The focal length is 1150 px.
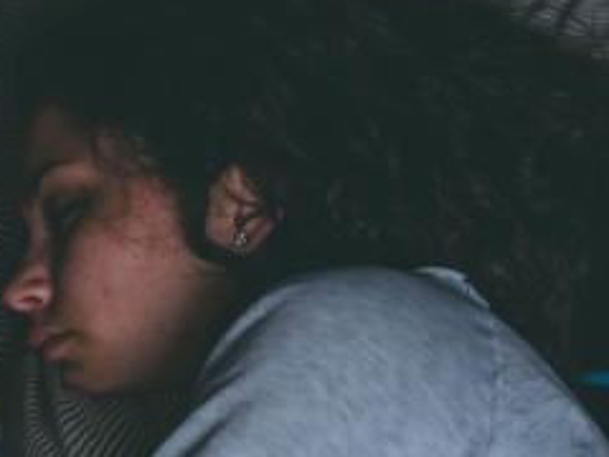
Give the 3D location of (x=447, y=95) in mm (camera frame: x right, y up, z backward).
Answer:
(127, 119, -1065)

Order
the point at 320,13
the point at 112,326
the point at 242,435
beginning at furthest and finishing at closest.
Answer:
the point at 320,13 → the point at 112,326 → the point at 242,435

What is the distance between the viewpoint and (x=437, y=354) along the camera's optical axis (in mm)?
725

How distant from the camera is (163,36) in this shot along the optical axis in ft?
3.37

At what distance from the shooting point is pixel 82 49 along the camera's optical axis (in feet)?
3.33

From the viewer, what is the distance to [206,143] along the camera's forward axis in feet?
3.14

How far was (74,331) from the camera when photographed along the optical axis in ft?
2.98

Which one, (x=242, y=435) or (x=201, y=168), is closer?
(x=242, y=435)

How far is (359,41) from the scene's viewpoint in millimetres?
1065

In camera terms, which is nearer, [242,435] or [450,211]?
[242,435]

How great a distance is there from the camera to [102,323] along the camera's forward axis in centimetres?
91

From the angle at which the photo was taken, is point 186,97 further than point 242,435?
Yes

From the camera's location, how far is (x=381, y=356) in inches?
27.5

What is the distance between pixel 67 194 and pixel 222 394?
1.06ft

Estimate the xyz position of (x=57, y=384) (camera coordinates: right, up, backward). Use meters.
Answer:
(-0.21, -0.13, -0.96)

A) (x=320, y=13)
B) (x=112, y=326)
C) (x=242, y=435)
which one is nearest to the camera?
(x=242, y=435)

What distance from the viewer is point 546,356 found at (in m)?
0.99

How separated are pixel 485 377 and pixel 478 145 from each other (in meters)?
0.35

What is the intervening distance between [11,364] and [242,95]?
33 centimetres

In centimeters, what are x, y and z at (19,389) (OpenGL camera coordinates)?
(-25, -14, -98)

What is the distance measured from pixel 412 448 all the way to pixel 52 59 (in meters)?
0.53

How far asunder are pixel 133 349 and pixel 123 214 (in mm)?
109

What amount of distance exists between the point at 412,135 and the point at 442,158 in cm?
3
